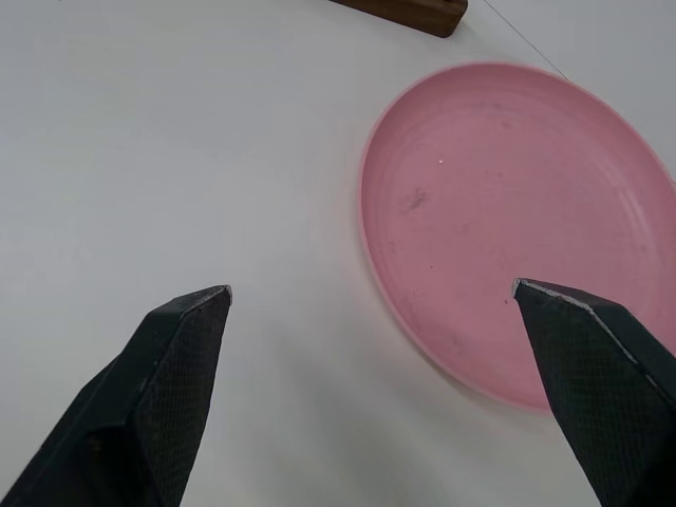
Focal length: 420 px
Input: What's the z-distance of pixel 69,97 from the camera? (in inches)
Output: About 8.4 in.
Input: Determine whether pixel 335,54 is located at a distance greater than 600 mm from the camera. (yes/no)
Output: No.
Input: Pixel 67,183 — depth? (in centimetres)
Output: About 20.4 cm.
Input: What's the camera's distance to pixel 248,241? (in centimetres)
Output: About 21.1 cm.
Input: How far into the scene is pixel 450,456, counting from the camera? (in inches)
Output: About 7.8 in.
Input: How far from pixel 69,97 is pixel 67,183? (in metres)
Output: About 0.048 m.
